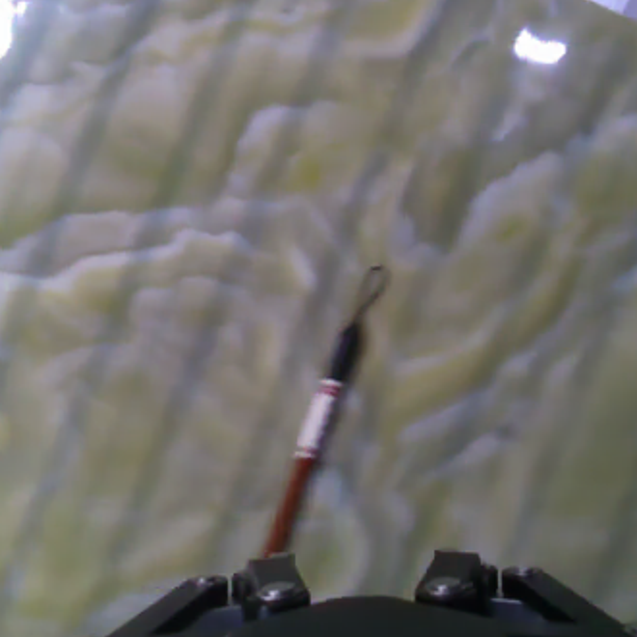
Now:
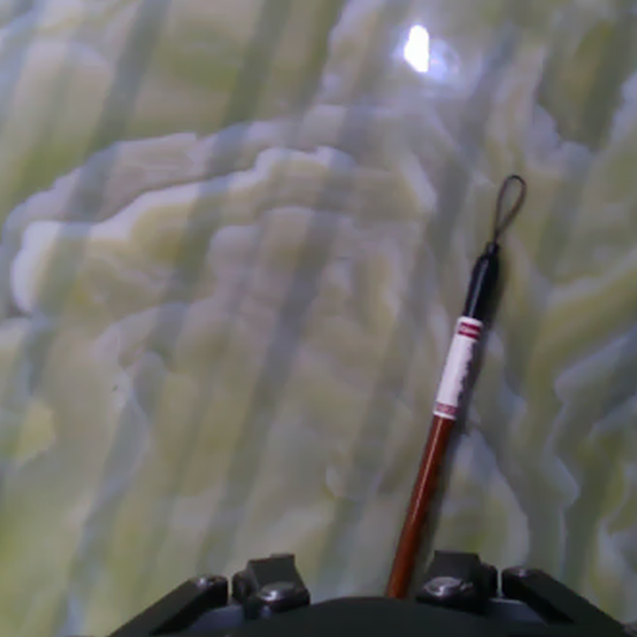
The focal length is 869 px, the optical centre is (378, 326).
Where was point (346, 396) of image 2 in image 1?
[236, 430]
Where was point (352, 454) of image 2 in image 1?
[231, 476]
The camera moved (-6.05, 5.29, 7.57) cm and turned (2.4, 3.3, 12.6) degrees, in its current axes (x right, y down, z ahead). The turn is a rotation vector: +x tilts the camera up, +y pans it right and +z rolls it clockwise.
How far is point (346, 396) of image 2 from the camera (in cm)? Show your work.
In image 1: (236, 430)
Lens distortion: small
With the camera's turn undone = (236, 430) rotated by (-2.4, -3.3, -12.6) degrees = (214, 503)
Parallax in x = 214 - 346 = -132 px
Pixels from centre = 214 - 378 = -164 px
Depth = (focal length * move right - pixels from centre * move ahead) / parallax = (869 * (-6.05) - (-164) * 7.57) / (-132) = (-5257.45 - (-1241.48)) / (-132) = -4015.97 / (-132) = 30.4 cm
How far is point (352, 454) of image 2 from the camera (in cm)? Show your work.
In image 1: (231, 476)
Lens distortion: small
With the camera's turn undone = (231, 476) rotated by (-2.4, -3.3, -12.6) degrees = (219, 550)
Parallax in x = 219 - 352 = -133 px
Pixels from centre = 219 - 378 = -159 px
Depth = (focal length * move right - pixels from centre * move ahead) / parallax = (869 * (-6.05) - (-159) * 7.57) / (-133) = (-5257.45 - (-1203.63)) / (-133) = -4053.82 / (-133) = 30.5 cm
